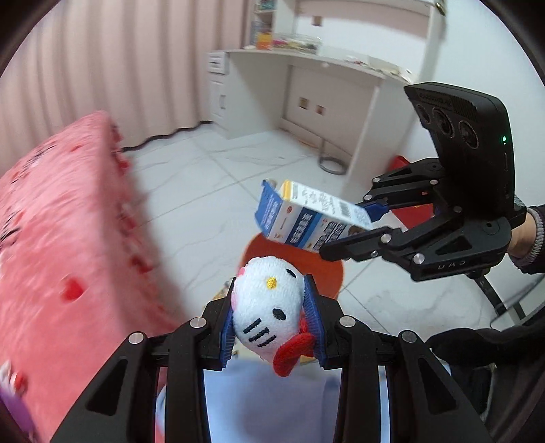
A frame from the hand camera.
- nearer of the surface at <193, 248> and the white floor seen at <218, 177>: surface at <193, 248>
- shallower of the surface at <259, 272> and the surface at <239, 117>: surface at <259, 272>
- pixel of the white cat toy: <267, 303>
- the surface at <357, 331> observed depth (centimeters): 7
